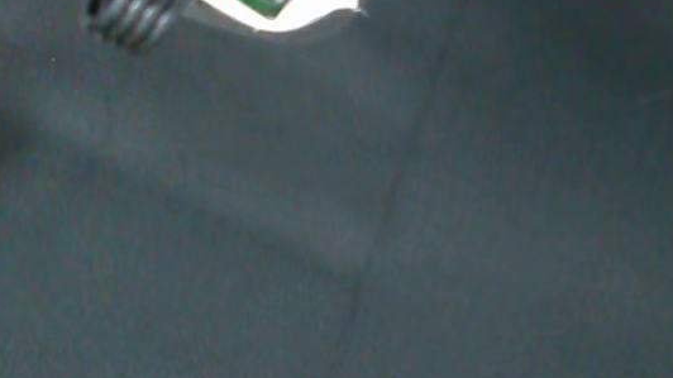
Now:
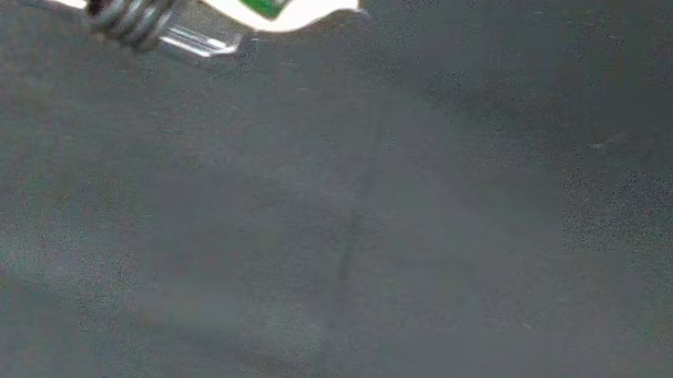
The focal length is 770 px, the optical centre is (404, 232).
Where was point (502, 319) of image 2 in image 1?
[526, 258]
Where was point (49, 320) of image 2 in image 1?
[120, 201]
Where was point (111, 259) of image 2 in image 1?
[181, 150]
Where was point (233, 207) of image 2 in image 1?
[296, 117]
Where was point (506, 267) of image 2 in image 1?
[535, 210]
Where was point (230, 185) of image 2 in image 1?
[295, 94]
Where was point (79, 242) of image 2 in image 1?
[151, 128]
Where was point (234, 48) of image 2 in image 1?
out of view
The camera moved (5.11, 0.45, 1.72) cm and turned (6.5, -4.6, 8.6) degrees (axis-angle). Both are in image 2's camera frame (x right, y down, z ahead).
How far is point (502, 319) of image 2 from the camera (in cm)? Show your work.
Same point in image 1: (526, 258)
Lens distortion: small
With the camera's turn undone = (526, 258) rotated by (-6.5, 4.6, -8.6) degrees = (601, 323)
Shift in x = 601 - 502 = 99 px
Pixels from centre = 601 - 404 = 197 px
Depth = (focal length * move right - pixels from centre * move ahead) / shift = (770 * 5.11 - 197 * 1.72) / 99 = (3934.7 - 338.84) / 99 = 3595.86 / 99 = 36.3 cm
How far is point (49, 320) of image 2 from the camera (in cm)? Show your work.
Same point in image 1: (120, 201)
Lens distortion: small
With the camera's turn undone = (120, 201) rotated by (-6.5, 4.6, -8.6) degrees = (192, 325)
Shift in x = 192 - 49 = 143 px
Pixels from centre = 192 - 404 = -212 px
Depth = (focal length * move right - pixels from centre * move ahead) / shift = (770 * 5.11 - (-212) * 1.72) / 143 = (3934.7 - (-364.64)) / 143 = 4299.34 / 143 = 30.1 cm
